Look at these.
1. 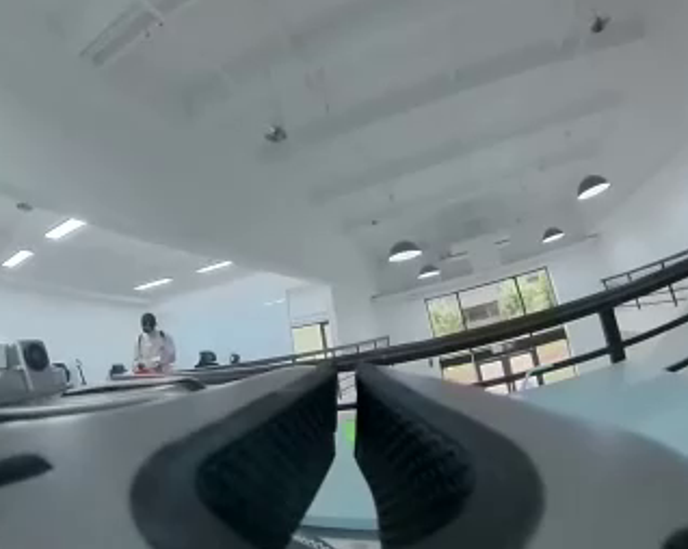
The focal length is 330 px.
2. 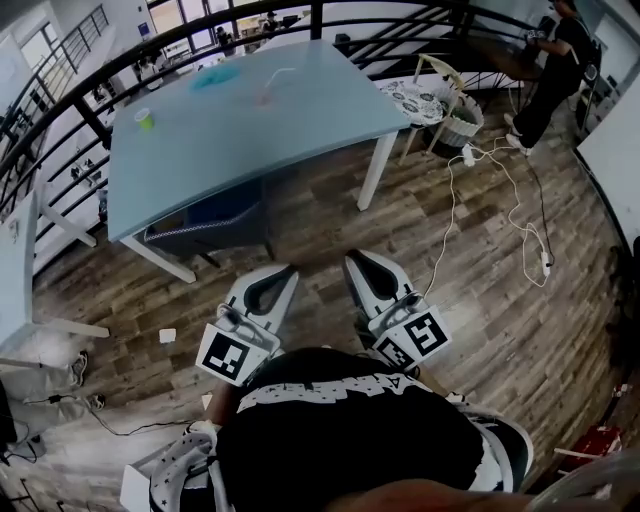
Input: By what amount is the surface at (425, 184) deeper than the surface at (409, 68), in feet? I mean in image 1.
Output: Estimated 8.7 feet.
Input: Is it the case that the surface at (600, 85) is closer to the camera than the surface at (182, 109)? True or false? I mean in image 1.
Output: false
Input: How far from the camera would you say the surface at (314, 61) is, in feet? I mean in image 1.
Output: Its depth is about 9.1 feet.
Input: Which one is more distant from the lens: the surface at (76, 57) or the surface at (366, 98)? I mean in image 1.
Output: Farther: the surface at (366, 98)
